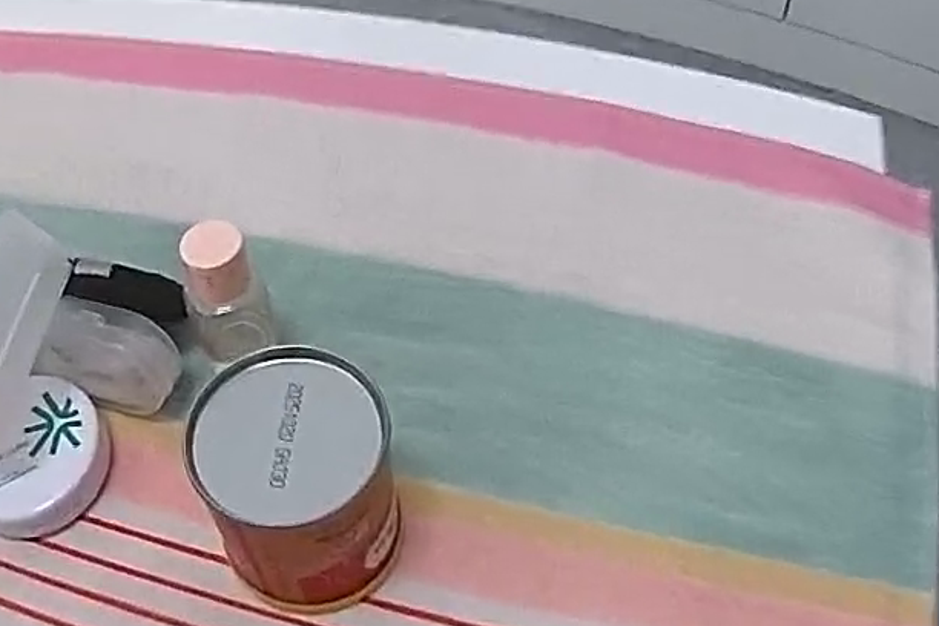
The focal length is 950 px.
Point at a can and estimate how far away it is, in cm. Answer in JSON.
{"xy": [289, 436], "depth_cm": 24.6}
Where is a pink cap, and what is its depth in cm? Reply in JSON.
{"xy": [212, 249], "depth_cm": 27.8}
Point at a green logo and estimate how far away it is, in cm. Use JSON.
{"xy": [49, 428], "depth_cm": 29.3}
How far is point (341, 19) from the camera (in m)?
0.433
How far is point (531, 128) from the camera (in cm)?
39.0
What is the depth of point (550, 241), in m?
0.356
